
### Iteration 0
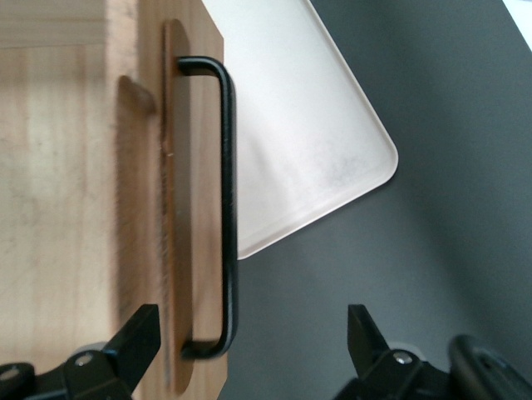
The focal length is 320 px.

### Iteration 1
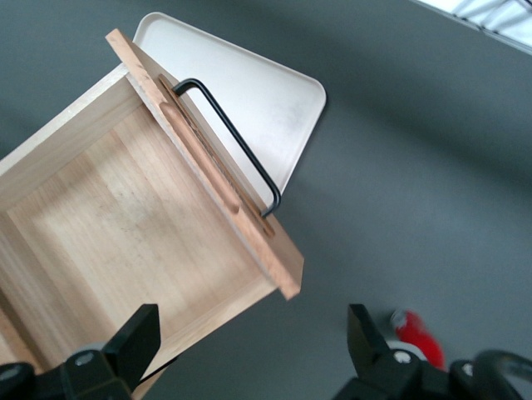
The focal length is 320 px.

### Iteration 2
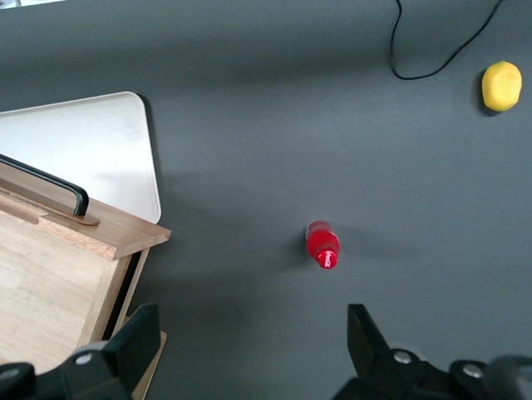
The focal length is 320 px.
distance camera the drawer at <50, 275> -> Maybe 0.442 m.
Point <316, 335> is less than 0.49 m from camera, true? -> no
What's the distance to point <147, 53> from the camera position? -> 0.609 m.
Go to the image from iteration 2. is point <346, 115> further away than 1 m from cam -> no
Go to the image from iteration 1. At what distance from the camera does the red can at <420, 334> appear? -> Maybe 0.479 m.
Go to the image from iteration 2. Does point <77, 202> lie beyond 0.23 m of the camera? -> yes
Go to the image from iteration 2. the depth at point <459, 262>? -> Roughly 0.604 m.
